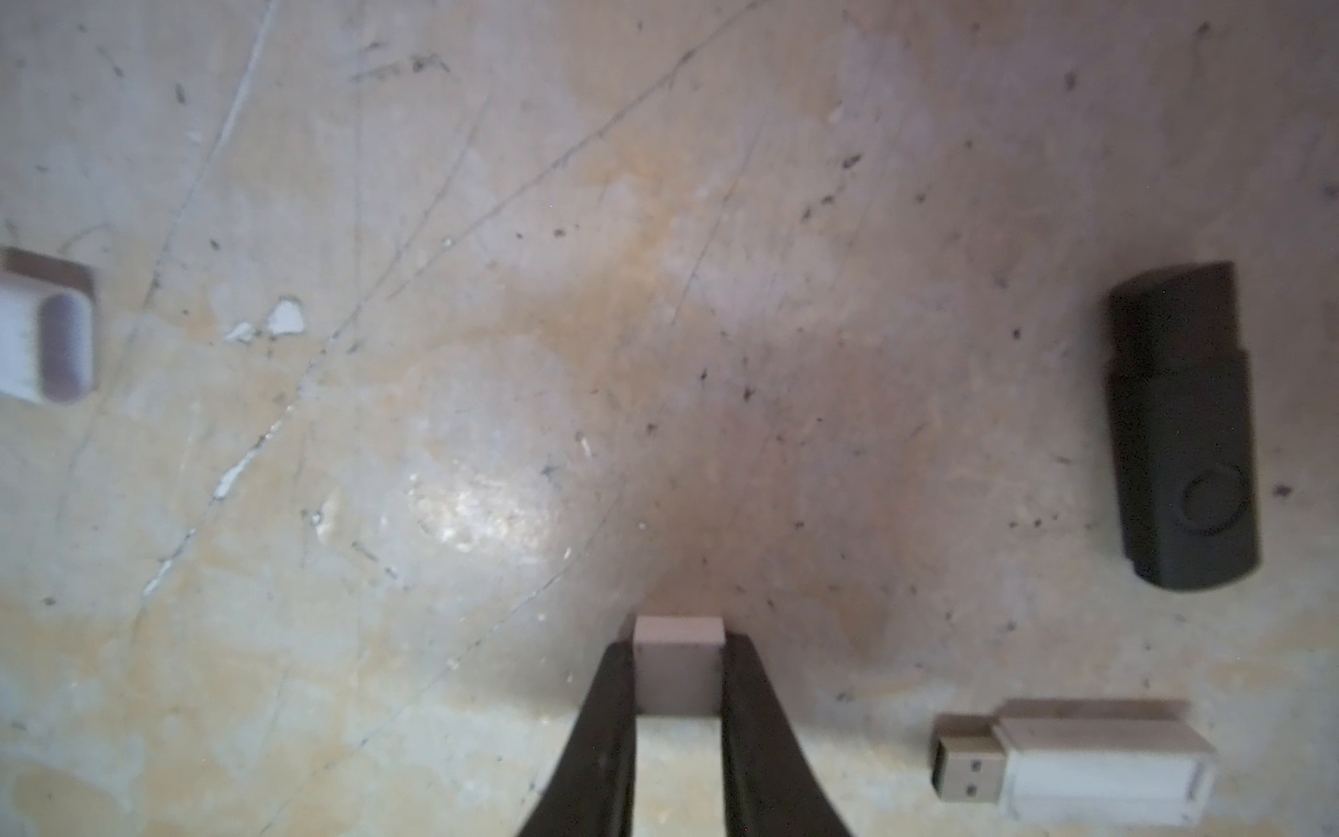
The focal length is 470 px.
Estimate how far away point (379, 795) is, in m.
0.107
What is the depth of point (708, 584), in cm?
9.6
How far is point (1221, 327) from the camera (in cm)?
7.7
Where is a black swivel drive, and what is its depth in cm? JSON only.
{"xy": [1180, 427], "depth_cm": 8.0}
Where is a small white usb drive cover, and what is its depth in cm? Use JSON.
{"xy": [680, 669], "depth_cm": 9.1}
